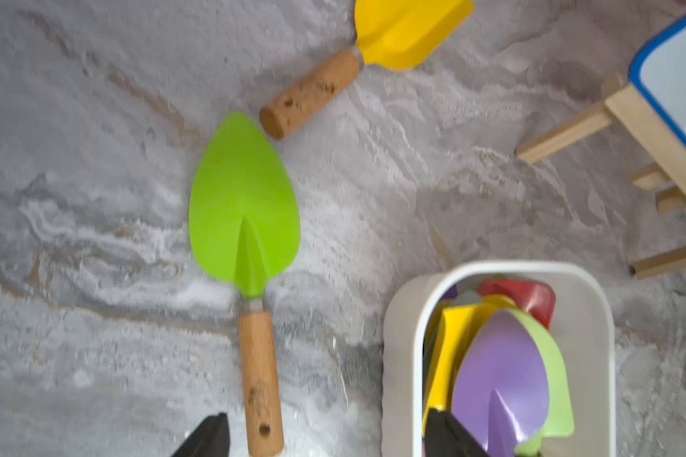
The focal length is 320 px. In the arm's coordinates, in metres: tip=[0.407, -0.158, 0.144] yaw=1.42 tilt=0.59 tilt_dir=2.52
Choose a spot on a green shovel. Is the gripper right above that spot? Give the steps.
Green shovel: at (244, 210)
Going straight down, the gripper lands at: (276, 339)
Error right in the image ≈ -0.021 m
Error up in the image ≈ 0.077 m
Image right, in the arm's axes = (cos(yaw), sin(yaw)) = (cos(1.42), sin(1.42)) = (0.150, 0.989)
Image up, in the arm's axes = (-sin(yaw), cos(yaw)) = (-0.989, 0.150)
Move = error right * image right + error up * image up = -0.021 * (0.150, 0.989) + 0.077 * (-0.989, 0.150) = (-0.079, -0.009) m
Target = tip + move = (0.407, -0.158) + (-0.079, -0.009) = (0.328, -0.167) m
Distance to move = sqrt((-0.079)^2 + (-0.009)^2) = 0.080 m
Lined up (within 0.02 m)? 0.080 >= 0.02, so no
